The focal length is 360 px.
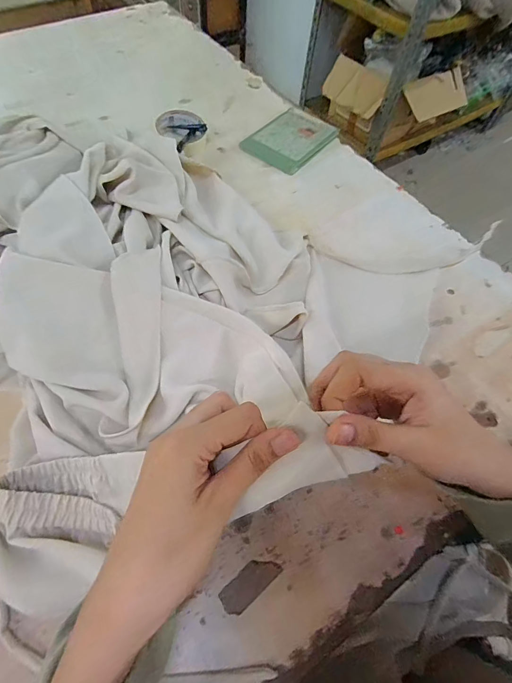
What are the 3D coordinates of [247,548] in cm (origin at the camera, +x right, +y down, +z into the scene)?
(-0.8, 18.7, 32.3)

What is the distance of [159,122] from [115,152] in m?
0.100

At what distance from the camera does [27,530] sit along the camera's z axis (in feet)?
0.992

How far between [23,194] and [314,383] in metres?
0.410

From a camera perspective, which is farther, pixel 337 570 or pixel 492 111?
pixel 492 111

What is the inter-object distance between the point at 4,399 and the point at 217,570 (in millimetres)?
278

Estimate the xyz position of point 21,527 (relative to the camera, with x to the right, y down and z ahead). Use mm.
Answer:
(-198, 157, 301)

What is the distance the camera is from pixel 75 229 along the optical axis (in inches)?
15.81

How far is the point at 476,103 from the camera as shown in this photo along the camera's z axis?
166.6cm

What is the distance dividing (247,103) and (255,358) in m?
0.557

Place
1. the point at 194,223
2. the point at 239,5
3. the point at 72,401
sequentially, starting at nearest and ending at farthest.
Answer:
the point at 72,401 < the point at 194,223 < the point at 239,5

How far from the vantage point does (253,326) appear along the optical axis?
0.383 meters

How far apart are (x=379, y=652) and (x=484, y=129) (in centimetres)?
249.2

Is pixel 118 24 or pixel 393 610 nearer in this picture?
pixel 393 610

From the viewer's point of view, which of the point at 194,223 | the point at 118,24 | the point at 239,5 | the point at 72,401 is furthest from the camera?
the point at 239,5

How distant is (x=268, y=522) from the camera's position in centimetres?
33.3

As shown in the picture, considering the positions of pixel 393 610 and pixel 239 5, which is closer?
pixel 393 610

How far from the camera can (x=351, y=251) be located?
50.6 cm

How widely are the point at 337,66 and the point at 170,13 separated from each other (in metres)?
0.912

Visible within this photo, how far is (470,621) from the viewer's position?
35.0 centimetres

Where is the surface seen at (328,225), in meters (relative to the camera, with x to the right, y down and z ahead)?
(0.106, -0.171, 0.526)

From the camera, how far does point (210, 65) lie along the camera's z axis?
2.371 ft

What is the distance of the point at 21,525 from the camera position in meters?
0.302
